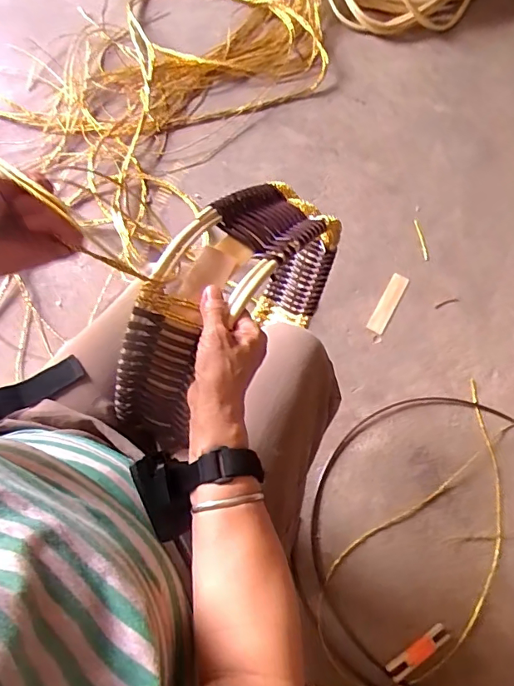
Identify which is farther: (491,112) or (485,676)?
(491,112)

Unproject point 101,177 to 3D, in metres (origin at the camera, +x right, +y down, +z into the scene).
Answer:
(-0.366, -0.387, 1.141)

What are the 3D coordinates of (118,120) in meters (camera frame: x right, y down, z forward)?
(-0.351, -0.564, 1.233)

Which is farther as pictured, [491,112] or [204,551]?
[491,112]

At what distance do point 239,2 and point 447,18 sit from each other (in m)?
0.596

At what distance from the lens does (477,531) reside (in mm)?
915

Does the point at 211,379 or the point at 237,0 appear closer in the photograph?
the point at 211,379

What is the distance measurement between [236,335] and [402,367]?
0.685m

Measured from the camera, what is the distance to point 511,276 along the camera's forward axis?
1110mm

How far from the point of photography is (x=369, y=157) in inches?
48.61

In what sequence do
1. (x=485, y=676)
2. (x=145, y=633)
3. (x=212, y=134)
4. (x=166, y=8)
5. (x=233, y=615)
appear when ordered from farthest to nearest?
(x=166, y=8) > (x=212, y=134) > (x=485, y=676) > (x=233, y=615) > (x=145, y=633)

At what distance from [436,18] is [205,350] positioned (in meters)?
1.448

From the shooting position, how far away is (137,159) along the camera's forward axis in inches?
47.47

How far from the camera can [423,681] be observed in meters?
0.832

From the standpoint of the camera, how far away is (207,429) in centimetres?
39.5

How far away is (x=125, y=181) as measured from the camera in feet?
3.824

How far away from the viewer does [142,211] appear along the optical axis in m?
1.193

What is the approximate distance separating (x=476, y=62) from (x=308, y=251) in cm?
105.4

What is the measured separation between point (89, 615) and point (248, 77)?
53.46 inches

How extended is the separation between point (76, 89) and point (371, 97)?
30.36 inches

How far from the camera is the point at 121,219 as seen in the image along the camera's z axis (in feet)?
3.639

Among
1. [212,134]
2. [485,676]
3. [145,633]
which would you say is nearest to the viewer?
[145,633]

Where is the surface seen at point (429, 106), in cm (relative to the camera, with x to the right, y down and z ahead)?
(47.3, -64.9, 133.4)
